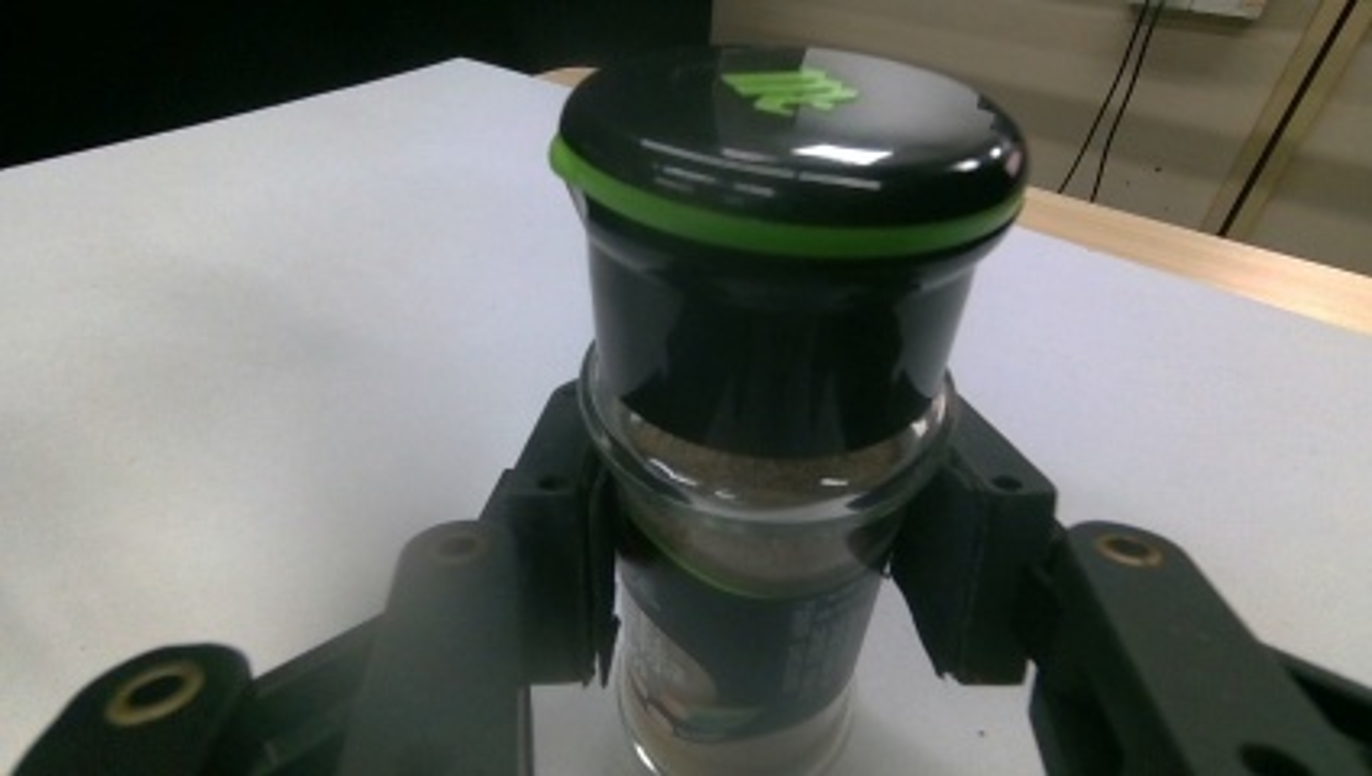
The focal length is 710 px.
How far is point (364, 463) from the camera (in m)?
0.176
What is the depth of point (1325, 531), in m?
0.163
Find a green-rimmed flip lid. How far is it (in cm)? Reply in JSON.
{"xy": [794, 153], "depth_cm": 4.5}
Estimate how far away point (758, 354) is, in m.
0.054
